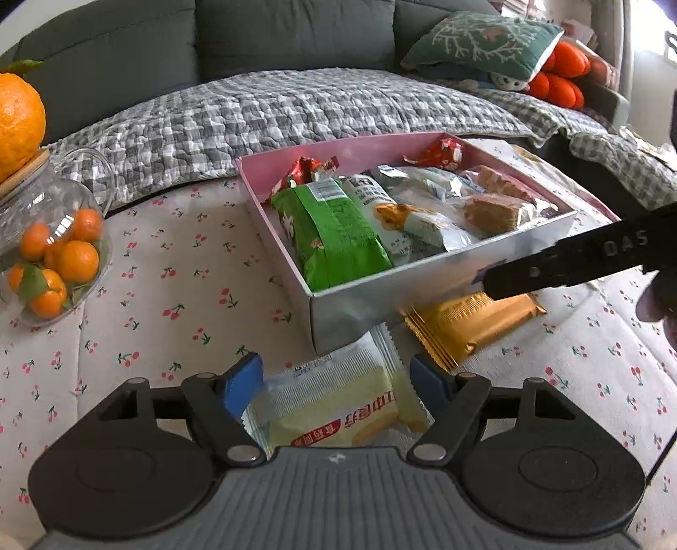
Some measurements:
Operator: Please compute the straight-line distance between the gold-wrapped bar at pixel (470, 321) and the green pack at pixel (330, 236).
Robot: approximately 94 millimetres
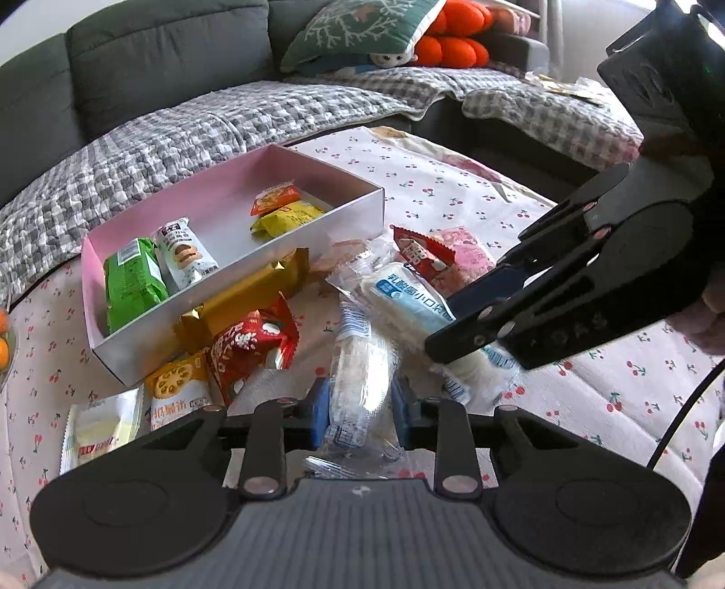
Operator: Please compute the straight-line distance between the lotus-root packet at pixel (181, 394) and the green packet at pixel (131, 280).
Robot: approximately 96 millimetres
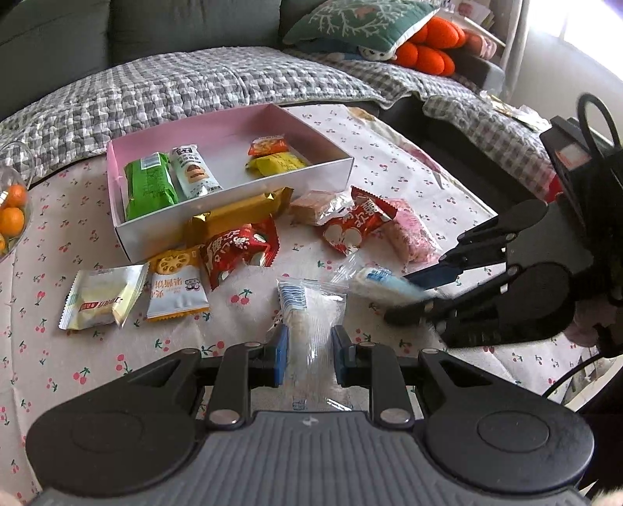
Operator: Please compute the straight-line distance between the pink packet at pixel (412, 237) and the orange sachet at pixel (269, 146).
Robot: approximately 210 millimetres
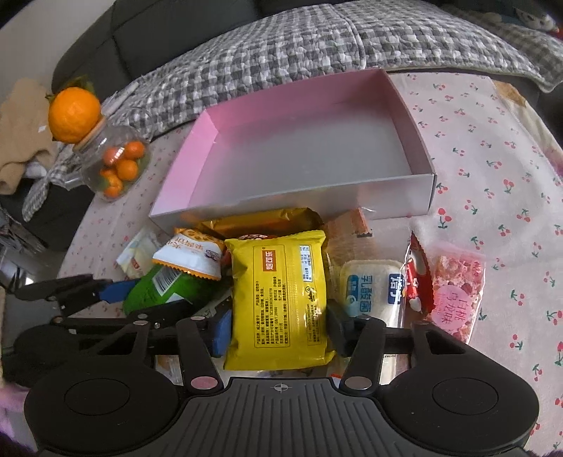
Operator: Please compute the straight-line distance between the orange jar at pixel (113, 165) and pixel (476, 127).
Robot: approximately 529 millimetres
